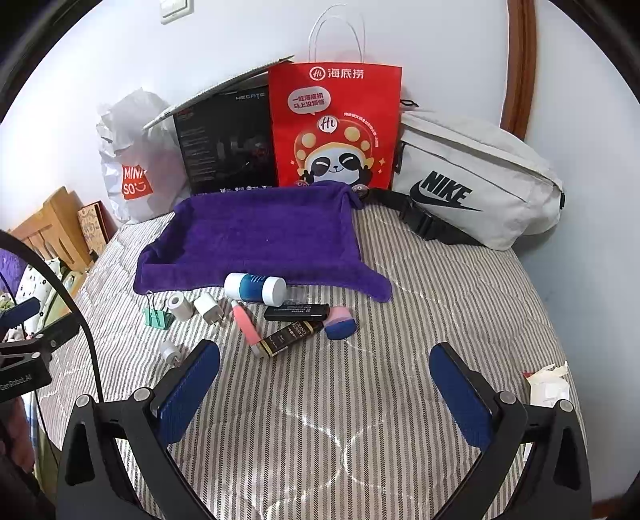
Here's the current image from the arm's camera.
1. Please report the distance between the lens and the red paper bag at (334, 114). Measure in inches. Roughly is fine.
15 in
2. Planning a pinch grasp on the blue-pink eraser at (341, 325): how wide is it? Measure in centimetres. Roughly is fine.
4 cm
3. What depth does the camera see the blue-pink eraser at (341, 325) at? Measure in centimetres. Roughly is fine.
27 cm
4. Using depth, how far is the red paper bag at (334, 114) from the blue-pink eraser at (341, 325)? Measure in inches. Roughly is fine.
14 in
